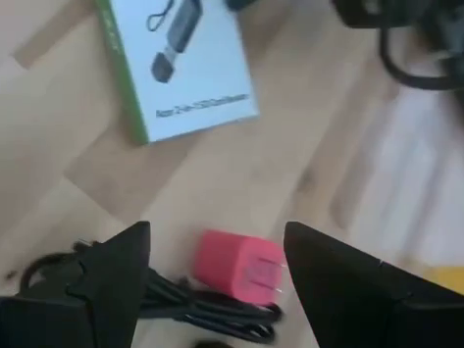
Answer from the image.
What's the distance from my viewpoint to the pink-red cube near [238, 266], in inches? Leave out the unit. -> 6.4
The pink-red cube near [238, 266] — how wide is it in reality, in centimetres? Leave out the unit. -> 3.2
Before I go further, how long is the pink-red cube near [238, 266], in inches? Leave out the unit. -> 2.0
